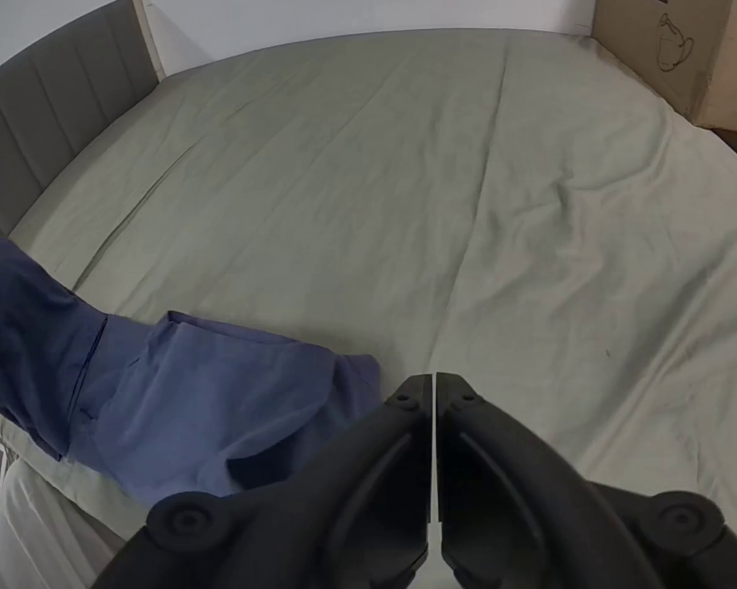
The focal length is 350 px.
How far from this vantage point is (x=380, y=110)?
494mm

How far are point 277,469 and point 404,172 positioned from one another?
12.92 inches

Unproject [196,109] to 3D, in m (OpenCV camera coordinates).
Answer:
(-0.401, -0.384, 0.653)

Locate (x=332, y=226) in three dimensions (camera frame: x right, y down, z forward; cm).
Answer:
(-3.8, -6.9, 35.5)

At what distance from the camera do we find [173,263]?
367mm

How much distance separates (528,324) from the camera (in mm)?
256

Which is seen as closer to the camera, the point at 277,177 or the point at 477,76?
the point at 277,177

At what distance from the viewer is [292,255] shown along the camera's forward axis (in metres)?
0.341

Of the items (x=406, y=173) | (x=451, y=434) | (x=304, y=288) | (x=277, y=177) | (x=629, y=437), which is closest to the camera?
(x=451, y=434)

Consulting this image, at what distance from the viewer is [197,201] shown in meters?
0.428

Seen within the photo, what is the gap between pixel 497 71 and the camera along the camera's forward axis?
1.782 feet

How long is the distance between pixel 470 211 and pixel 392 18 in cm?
86.1

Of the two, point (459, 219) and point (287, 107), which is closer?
point (459, 219)

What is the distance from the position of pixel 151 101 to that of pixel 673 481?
1.280 metres

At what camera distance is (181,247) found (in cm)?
38.0

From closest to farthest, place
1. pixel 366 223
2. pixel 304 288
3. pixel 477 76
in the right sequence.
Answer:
pixel 304 288
pixel 366 223
pixel 477 76

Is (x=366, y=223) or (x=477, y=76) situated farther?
(x=477, y=76)

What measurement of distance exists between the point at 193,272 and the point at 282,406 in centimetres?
20.0

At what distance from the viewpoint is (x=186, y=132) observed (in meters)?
0.582

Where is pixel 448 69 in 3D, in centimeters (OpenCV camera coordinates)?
(14.5, -43.8, 57.2)

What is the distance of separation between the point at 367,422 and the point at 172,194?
1.634 feet

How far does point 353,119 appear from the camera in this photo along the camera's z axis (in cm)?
48.8

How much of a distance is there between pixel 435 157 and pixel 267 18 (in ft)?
3.005
